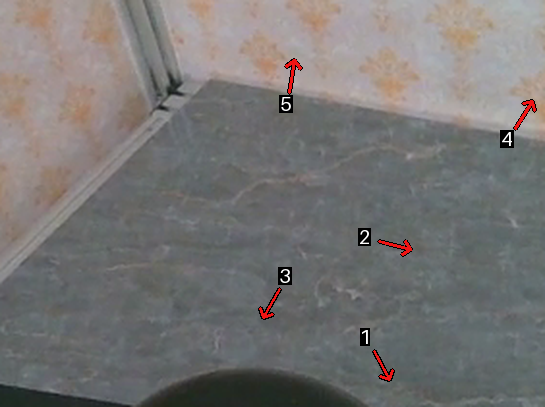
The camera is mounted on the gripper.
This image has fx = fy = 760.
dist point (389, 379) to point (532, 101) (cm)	28.9
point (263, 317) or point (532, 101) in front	point (263, 317)
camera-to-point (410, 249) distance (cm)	61.3
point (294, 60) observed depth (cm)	79.0
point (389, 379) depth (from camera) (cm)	53.1
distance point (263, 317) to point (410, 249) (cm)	12.7
